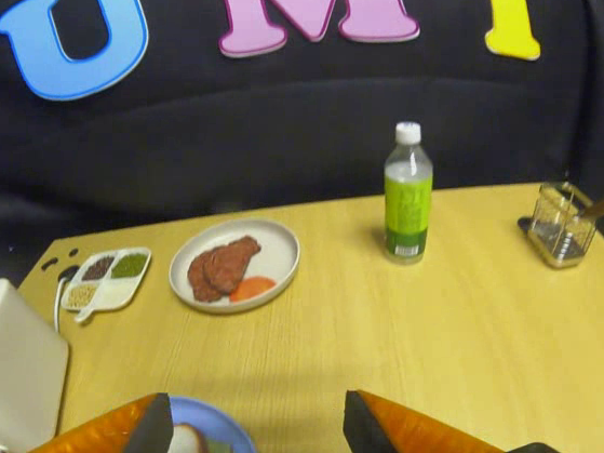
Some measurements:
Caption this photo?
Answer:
Food and a bottle on a table
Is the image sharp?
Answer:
No, it looks a little soft and blurry.
In this image, is the spot at pixel (178,146) over 10 inches away from the camera? Return a boolean.
Answer:
true
Work out how far the spot at pixel (424,319) is from the camera's viewpoint. In inches, please.
Answer:
Close to 15.6 inches.
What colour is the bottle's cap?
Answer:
The bottle's cap is white.
For this image, determine the depth of the green-labelled bottle located at (407,194). In inches, please.
Answer:
Close to 15.6 inches.
Depth-wise, which is further back, the orange slice located at (253,289) or the wooden table located at (488,343)?
Answer:
The orange slice, I'd say.
